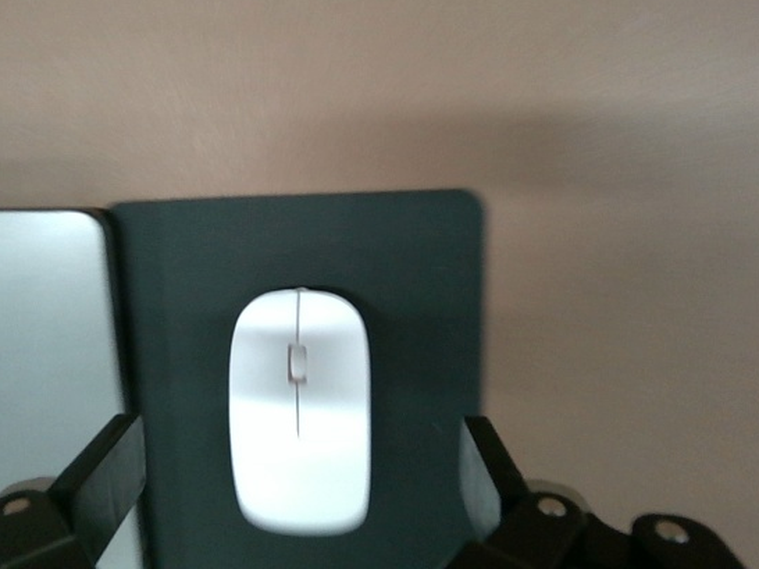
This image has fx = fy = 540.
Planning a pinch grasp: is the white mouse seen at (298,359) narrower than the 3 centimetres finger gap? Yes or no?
No.
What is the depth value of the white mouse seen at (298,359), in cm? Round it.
21
